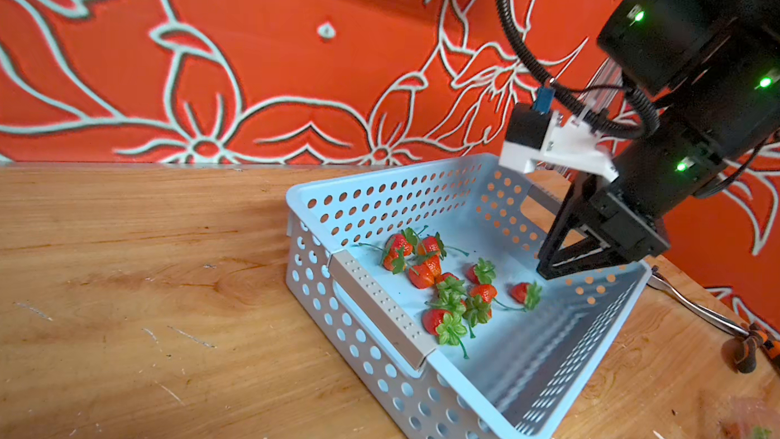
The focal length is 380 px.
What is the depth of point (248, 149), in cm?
43.1
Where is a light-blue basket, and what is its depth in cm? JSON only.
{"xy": [485, 408], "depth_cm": 18.2}
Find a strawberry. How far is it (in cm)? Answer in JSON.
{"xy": [526, 292], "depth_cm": 39.1}
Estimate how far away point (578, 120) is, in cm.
31.6
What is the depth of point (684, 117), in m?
0.26
